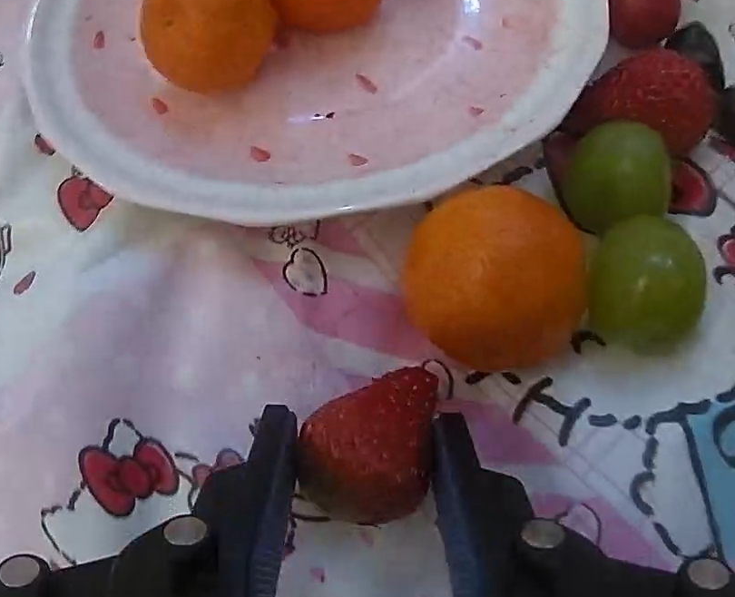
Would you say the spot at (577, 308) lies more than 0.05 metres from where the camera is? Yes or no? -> Yes
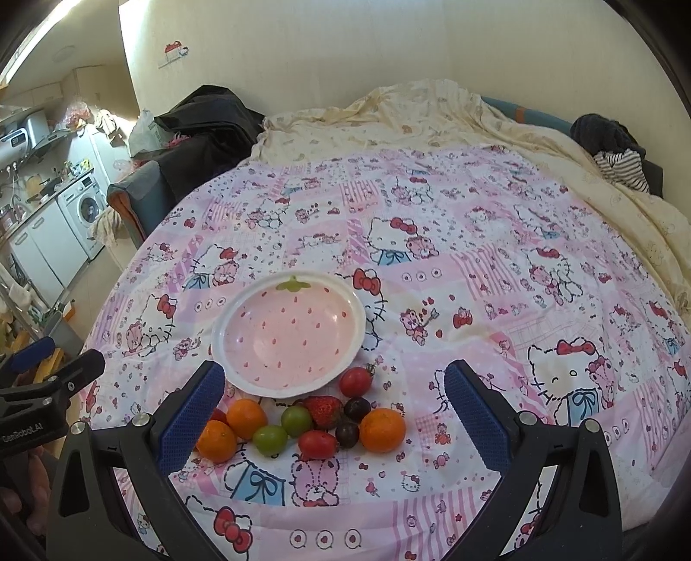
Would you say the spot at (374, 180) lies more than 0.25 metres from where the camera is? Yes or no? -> Yes
